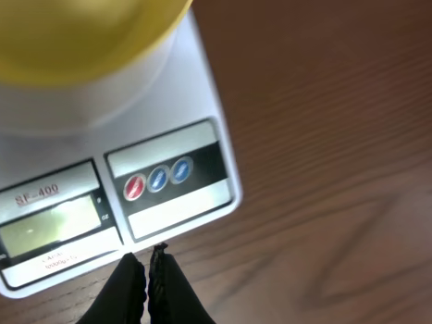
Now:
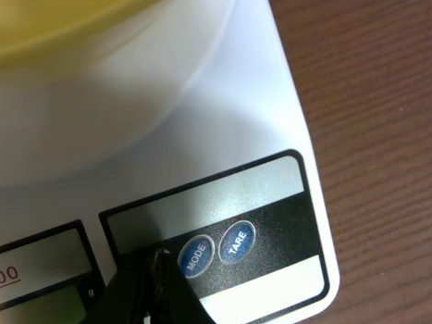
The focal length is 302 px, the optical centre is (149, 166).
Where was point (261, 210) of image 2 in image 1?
[193, 152]
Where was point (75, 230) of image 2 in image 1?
[90, 162]
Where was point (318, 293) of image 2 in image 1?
[228, 201]
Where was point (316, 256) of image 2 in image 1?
[226, 179]
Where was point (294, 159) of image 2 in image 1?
[210, 123]
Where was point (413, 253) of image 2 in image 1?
[289, 182]
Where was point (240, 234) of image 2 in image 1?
[182, 166]
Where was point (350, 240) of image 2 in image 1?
[252, 175]
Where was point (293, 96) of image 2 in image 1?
[210, 87]
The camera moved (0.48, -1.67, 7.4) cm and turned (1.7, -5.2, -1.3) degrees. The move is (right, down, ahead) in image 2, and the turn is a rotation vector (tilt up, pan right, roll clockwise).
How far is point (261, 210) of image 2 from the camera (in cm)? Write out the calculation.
In image 1: (193, 152)
Lens distortion: small
Without the rotation = (193, 152) rotated by (-1.7, 5.2, 1.3) degrees = (222, 162)
Parallax in y = 162 - 210 = -48 px
Pixels from centre = 162 - 166 = -4 px
Depth = (focal length · move down - pixels from centre · move ahead) / parallax = (302 · (-1.67) - (-4) · 7.4) / (-48) = (-504.34 - (-29.6)) / (-48) = -474.74 / (-48) = 9.9 cm
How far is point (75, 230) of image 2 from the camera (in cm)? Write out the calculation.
In image 1: (90, 162)
Lens distortion: small
Without the rotation = (90, 162) rotated by (-1.7, 5.2, 1.3) degrees = (118, 170)
Parallax in y = 170 - 230 = -60 px
Pixels from centre = 170 - 166 = 4 px
Depth = (focal length · move down - pixels from centre · move ahead) / parallax = (302 · (-1.67) - 4 · 7.4) / (-60) = (-504.34 - 29.6) / (-60) = -533.94 / (-60) = 8.9 cm
